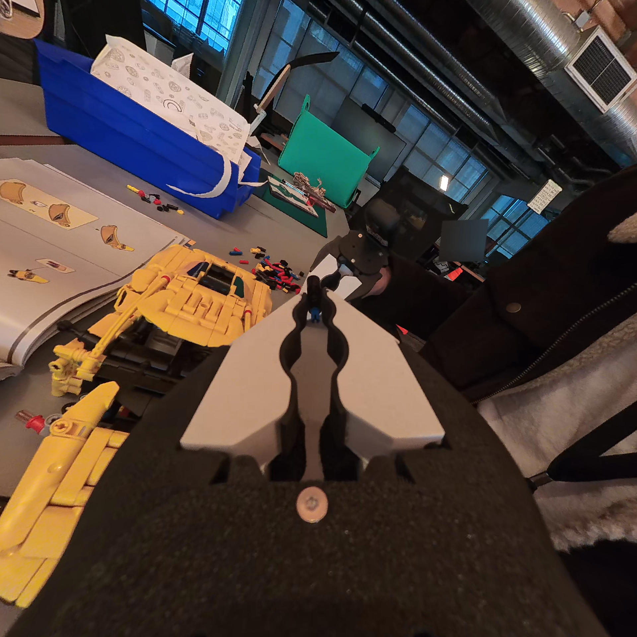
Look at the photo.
I want to know how far the loose yellow body panel at 51,475 is from the camera.
[a] 37 cm
[b] 11 cm
[c] 20 cm
Answer: b
From where this photo was taken, how far away is point 359,15?
[a] 442 cm
[b] 846 cm
Answer: a
Check which of the open instruction booklet at 51,241 and point 246,184 is farther from the camera.
[a] the open instruction booklet at 51,241
[b] point 246,184
Answer: b
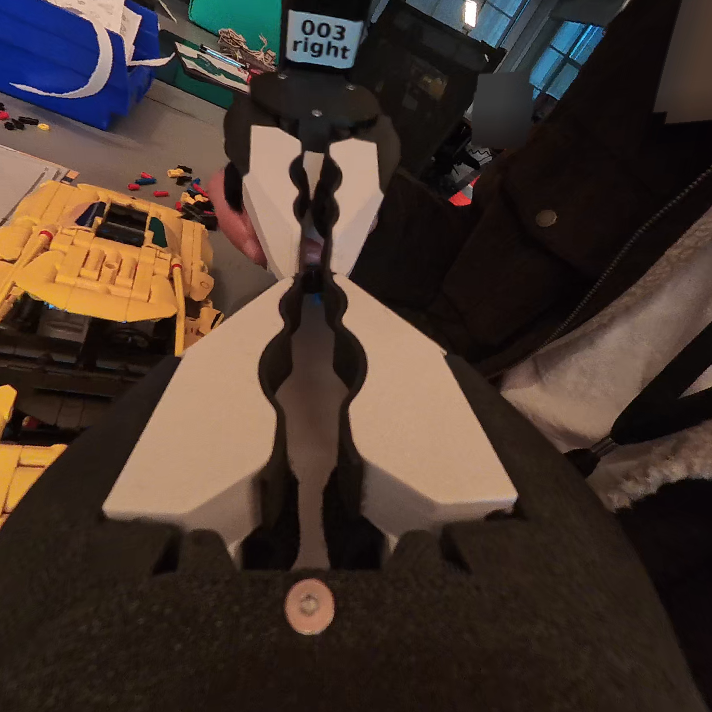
I want to know how far point 506,184 is from the camera.
[a] 121 cm
[b] 68 cm
[c] 38 cm
[d] 22 cm
Answer: c
From where this photo was taken, how far away is point 390,14?
[a] 79 cm
[b] 181 cm
[c] 120 cm
Answer: c
Check which of the yellow car at 91,275 and point 317,274 is farther from the camera.
[a] point 317,274
[b] the yellow car at 91,275
Answer: b
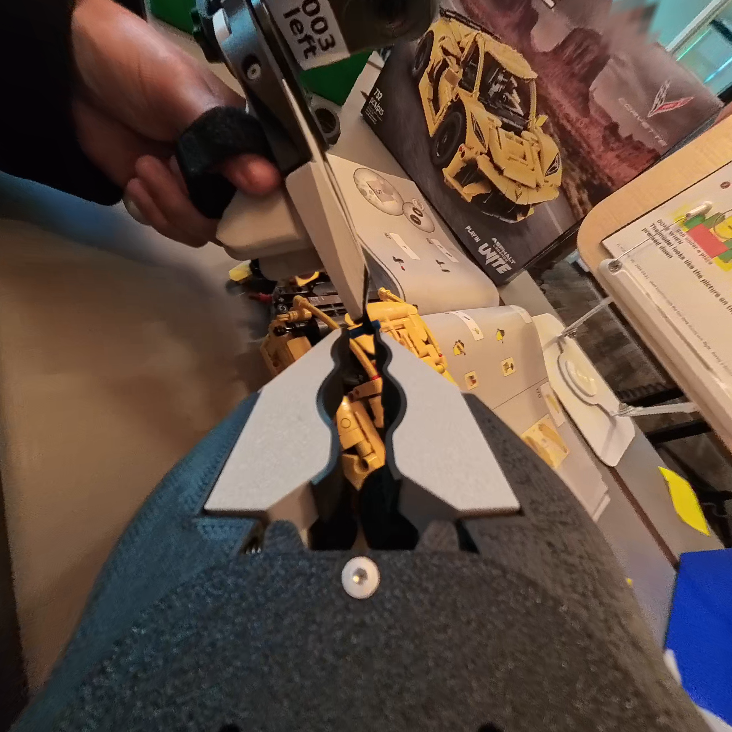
I want to know how far the glossy box at 554,130 is from the camera.
[a] 83 cm
[b] 37 cm
[c] 124 cm
[d] 56 cm
Answer: b
From where this photo was taken, how far away is point 150,242?
[a] 14 cm
[b] 22 cm
[c] 35 cm
Answer: b
Check which of point 538,265 and point 260,7 is farther from the camera.
[a] point 260,7
[b] point 538,265
Answer: b
